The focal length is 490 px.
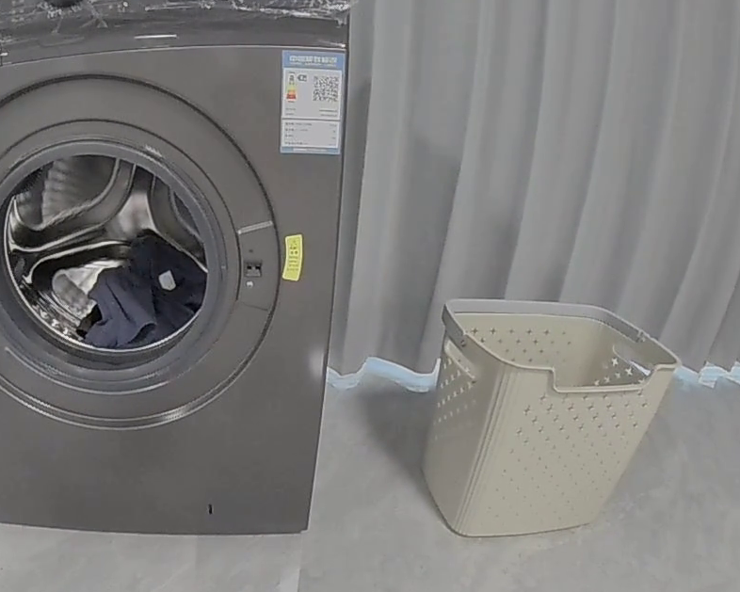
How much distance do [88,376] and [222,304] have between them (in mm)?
213

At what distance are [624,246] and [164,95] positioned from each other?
1303 mm

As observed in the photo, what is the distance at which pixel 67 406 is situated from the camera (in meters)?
0.569

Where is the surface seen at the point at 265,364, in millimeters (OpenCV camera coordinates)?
(-132, 87, 617)

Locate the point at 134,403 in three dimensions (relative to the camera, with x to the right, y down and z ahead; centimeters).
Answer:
(-31.4, 14.0, 59.2)

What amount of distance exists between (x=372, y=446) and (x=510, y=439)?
0.381 m

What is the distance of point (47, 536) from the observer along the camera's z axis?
625 millimetres

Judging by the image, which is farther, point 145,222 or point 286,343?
point 145,222

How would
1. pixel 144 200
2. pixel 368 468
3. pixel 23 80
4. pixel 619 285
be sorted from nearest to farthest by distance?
pixel 23 80 < pixel 144 200 < pixel 368 468 < pixel 619 285

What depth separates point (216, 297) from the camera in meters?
0.575

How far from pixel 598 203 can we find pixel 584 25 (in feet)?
1.454

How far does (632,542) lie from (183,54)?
108.0cm

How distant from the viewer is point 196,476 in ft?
2.147

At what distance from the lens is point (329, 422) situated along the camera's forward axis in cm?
109.6

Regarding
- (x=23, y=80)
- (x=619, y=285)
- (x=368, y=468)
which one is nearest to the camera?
(x=23, y=80)

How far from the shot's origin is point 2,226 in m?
0.493

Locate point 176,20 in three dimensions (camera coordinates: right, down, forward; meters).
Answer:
(-0.180, -0.294, 0.453)

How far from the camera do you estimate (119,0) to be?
426mm

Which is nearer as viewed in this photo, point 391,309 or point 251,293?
point 251,293

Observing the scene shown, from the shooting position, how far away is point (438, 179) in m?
1.209

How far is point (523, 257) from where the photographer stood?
129.2 cm

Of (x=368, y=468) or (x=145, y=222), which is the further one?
(x=368, y=468)

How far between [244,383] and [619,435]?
24.81 inches
